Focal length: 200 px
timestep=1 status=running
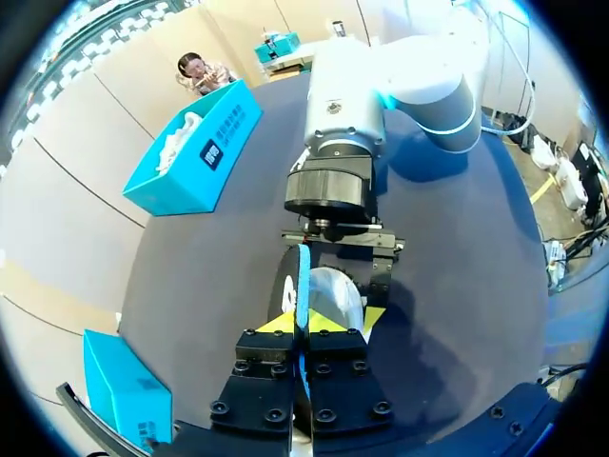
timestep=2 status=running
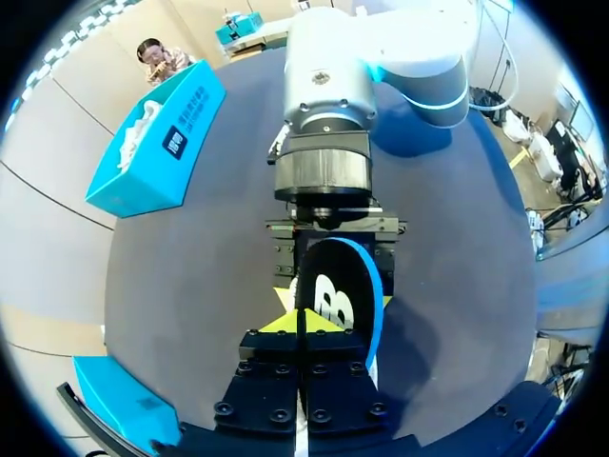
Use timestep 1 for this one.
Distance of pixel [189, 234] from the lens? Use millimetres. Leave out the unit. 399
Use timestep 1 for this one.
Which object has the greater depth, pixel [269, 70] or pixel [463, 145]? pixel [269, 70]
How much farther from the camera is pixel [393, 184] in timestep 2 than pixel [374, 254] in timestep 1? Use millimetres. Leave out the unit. 76
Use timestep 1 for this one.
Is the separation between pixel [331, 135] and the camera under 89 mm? No
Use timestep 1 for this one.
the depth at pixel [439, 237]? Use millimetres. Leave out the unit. 230
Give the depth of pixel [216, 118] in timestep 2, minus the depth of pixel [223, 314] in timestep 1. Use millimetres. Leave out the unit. 117
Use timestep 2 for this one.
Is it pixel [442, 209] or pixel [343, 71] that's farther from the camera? pixel [442, 209]
